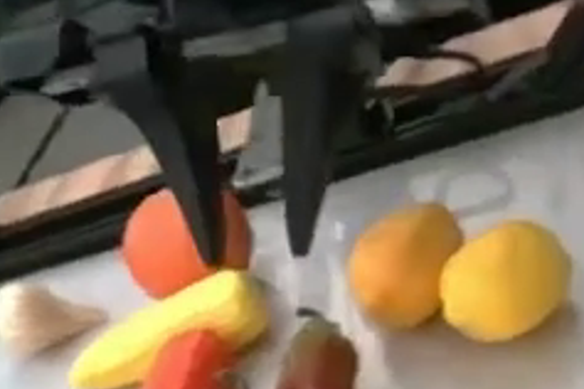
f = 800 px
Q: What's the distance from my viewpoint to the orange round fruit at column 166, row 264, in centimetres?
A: 45.6 centimetres.
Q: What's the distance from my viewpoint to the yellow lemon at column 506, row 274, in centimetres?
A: 34.0 centimetres.
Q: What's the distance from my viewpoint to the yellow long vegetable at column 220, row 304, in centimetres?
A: 42.0 centimetres.
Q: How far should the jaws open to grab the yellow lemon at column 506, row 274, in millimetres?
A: 59 millimetres.
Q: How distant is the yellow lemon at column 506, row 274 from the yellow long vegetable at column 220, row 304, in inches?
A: 5.9 inches.
